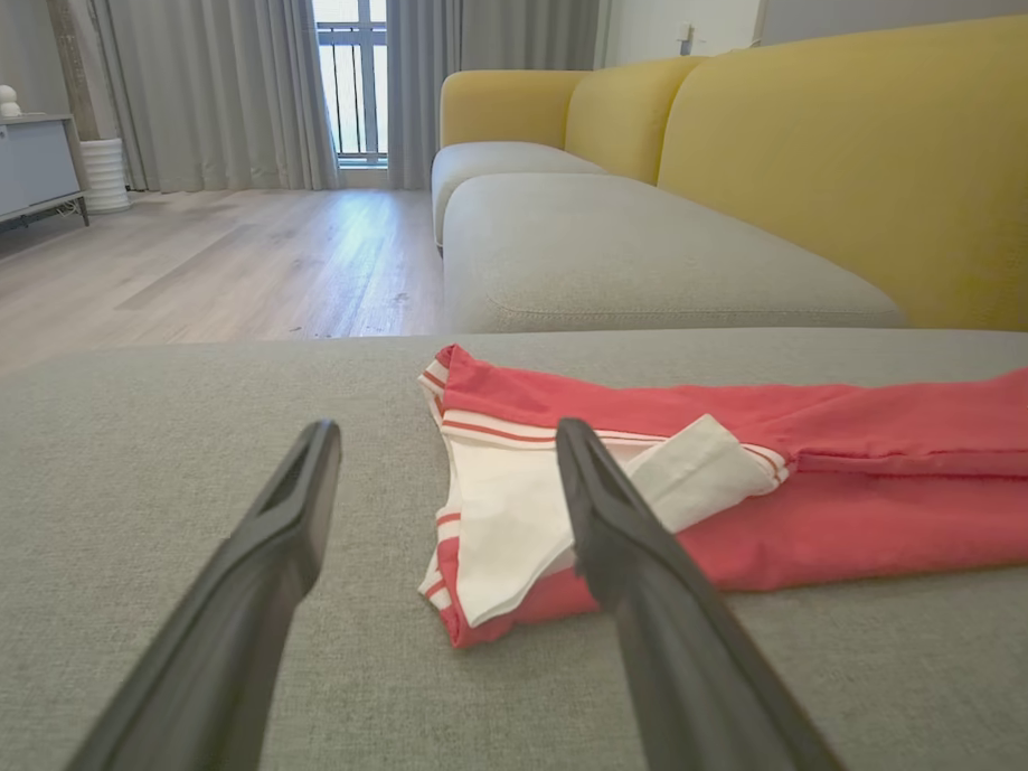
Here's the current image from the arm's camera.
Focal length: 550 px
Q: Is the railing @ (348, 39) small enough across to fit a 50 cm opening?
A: yes
